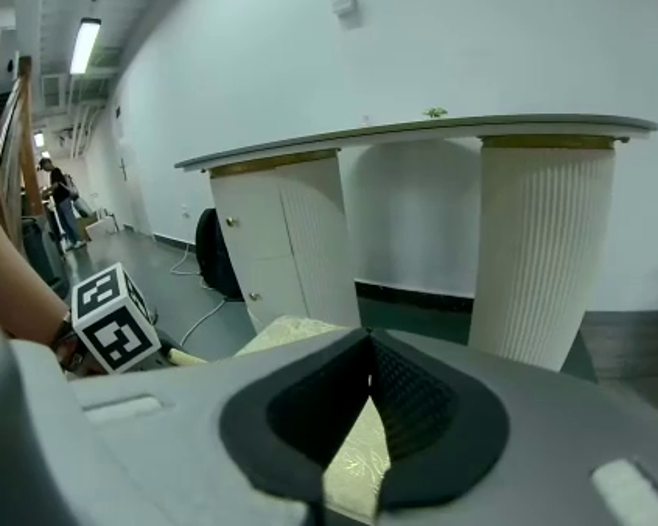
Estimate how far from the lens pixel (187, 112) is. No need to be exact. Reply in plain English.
Approximately 136cm.
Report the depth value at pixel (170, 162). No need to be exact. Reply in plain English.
Somewhere near 174cm.
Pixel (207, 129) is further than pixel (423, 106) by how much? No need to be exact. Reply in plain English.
Close to 65cm.
